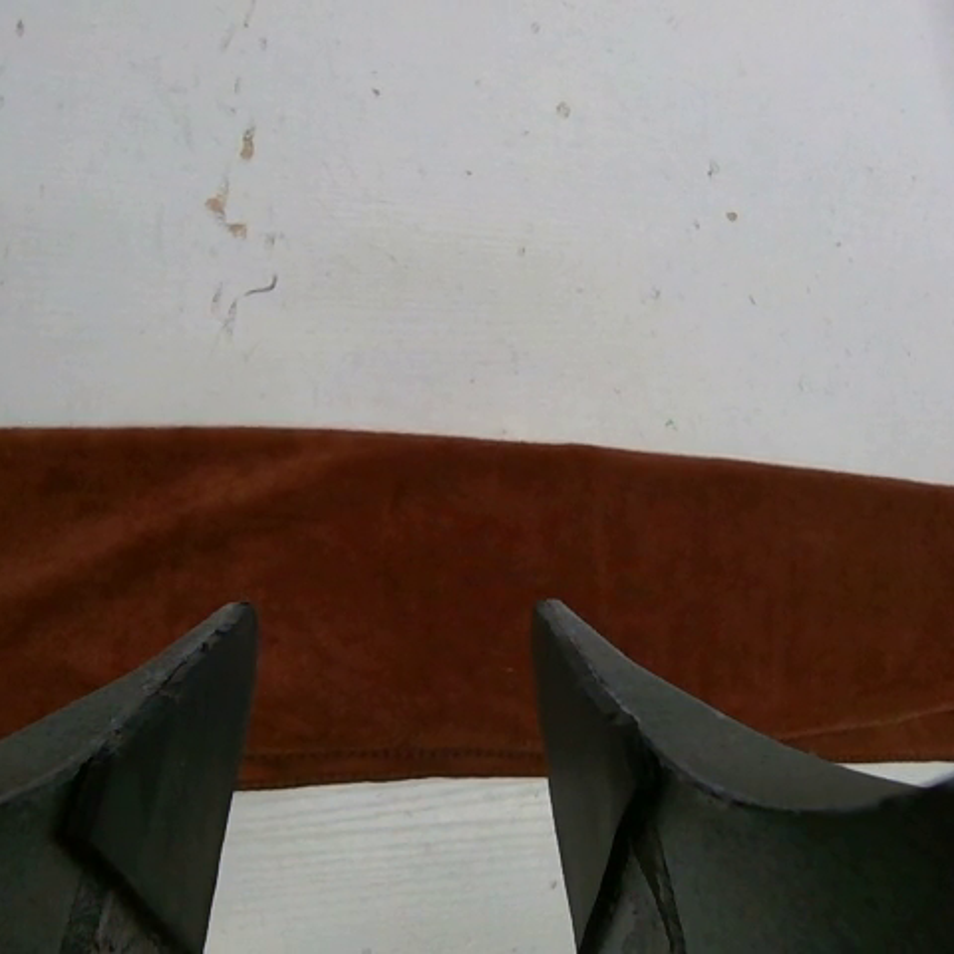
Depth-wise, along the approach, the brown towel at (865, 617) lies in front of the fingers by 13 cm.
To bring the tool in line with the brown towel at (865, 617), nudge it right.
